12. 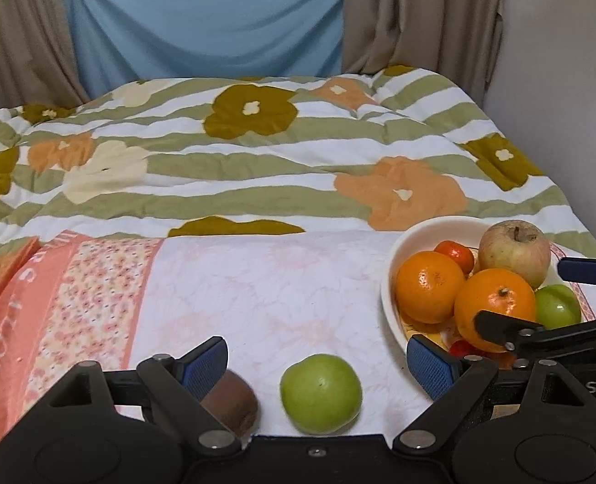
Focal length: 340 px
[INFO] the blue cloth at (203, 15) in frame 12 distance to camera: 111 cm
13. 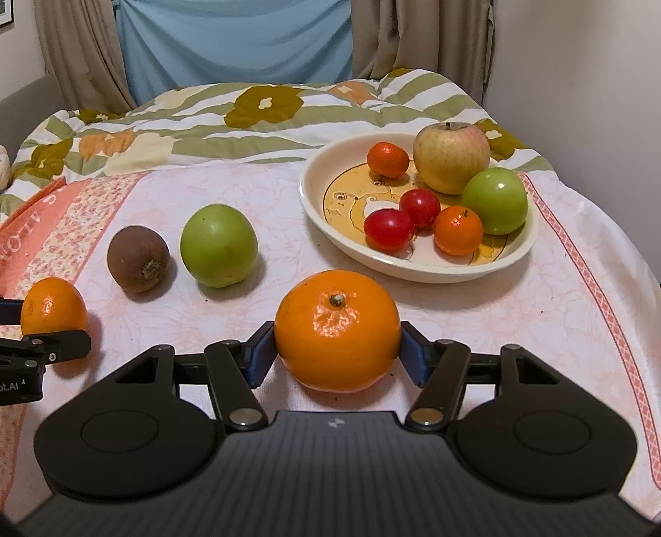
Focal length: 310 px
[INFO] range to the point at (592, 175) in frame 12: 70 cm
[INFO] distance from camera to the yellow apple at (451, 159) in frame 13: 23 cm
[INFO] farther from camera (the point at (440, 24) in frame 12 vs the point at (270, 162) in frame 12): the point at (440, 24) in frame 12
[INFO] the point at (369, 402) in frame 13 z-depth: 15 cm
